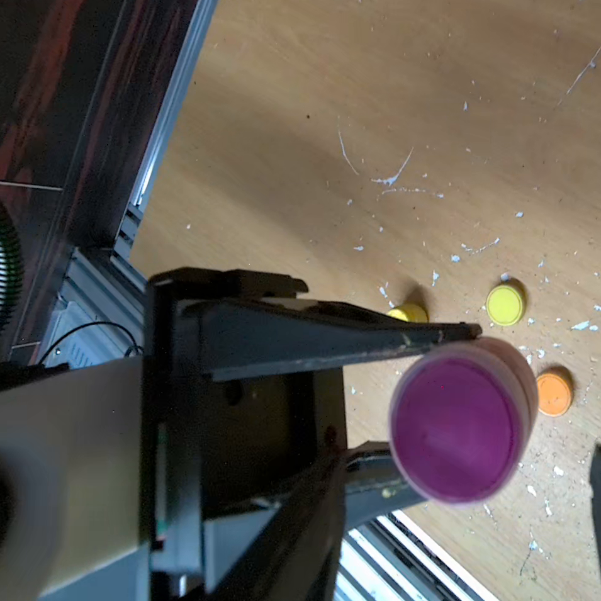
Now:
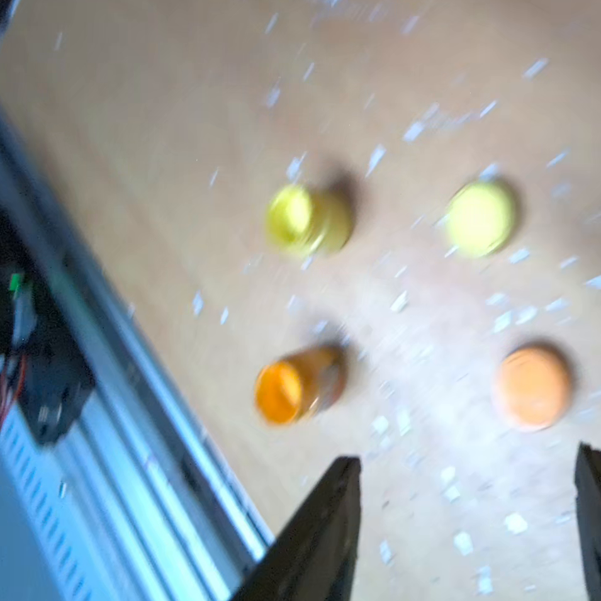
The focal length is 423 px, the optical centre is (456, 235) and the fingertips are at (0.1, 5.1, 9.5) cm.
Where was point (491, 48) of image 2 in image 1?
[492, 205]
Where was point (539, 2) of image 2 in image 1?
[514, 177]
